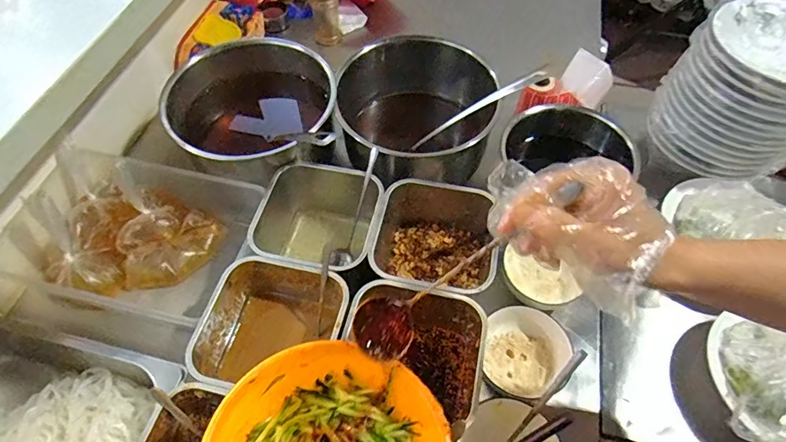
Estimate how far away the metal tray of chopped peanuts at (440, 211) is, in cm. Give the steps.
Opposite edges: (367, 254), (499, 254)
Actual size: about 18.2 cm
Size in pixels = 499 - 367 = 132 px
Focal length: about 470 px
Depth = focal length * actual size / size in pixels = 470 * 18.2 / 132 = 64.8 cm
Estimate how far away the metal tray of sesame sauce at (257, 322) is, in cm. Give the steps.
Opposite edges: (185, 357), (345, 282)
Actual size: about 21.7 cm
Size in pixels = sqrt((345 - 185)^2 + (357 - 282)^2) = 177 px
Depth = focal length * actual size / size in pixels = 470 * 21.7 / 177 = 57.6 cm
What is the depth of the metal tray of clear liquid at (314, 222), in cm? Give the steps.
Opposite edges: (261, 203), (371, 226)
Actual size: about 16.2 cm
Size in pixels = sqrt((371 - 261)^2 + (226 - 203)^2) = 112 px
Depth = focal length * actual size / size in pixels = 470 * 16.2 / 112 = 68.0 cm
